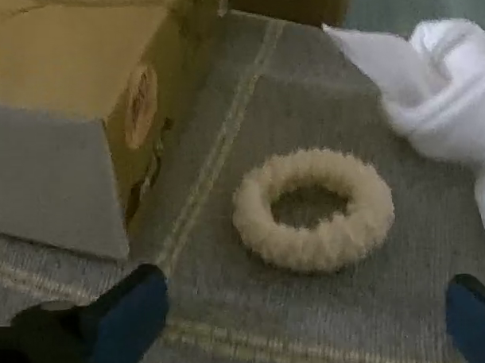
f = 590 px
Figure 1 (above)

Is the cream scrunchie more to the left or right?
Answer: right
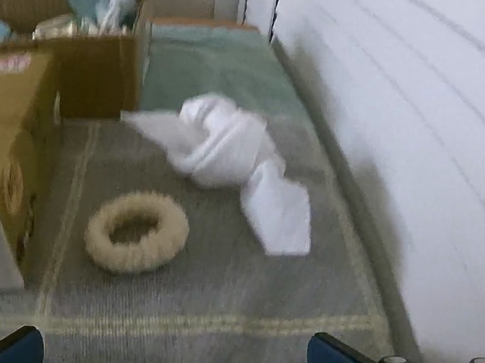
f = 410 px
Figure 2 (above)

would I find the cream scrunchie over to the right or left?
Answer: left
